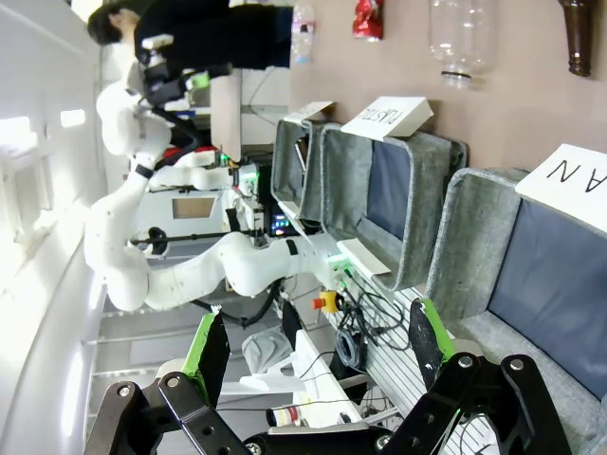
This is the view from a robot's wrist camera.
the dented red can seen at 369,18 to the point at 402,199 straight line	0.34 meters
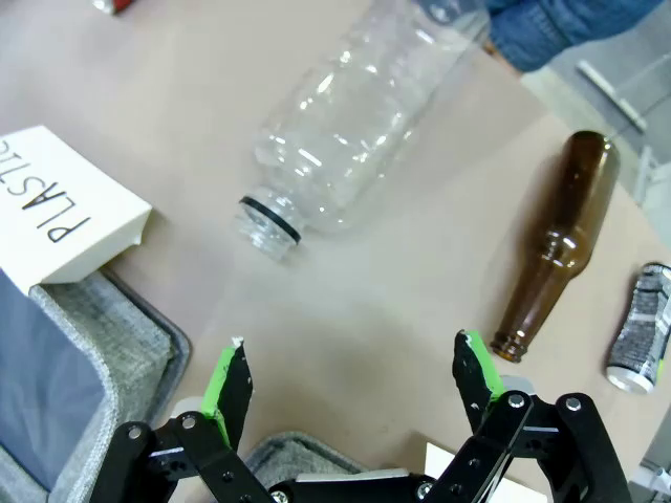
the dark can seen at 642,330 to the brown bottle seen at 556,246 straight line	0.14 meters
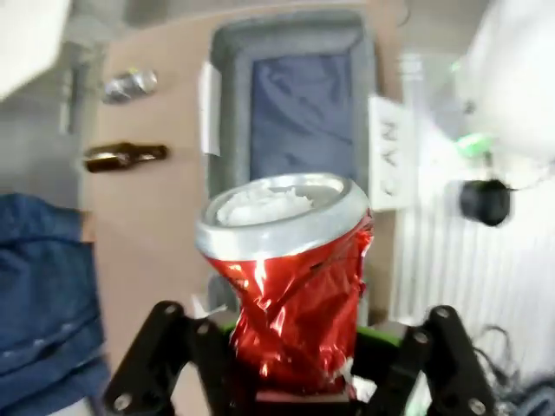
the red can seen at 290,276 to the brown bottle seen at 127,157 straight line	0.52 meters
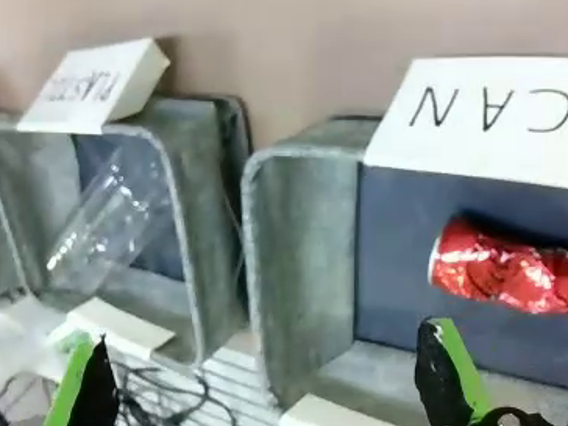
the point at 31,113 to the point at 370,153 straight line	0.34 meters
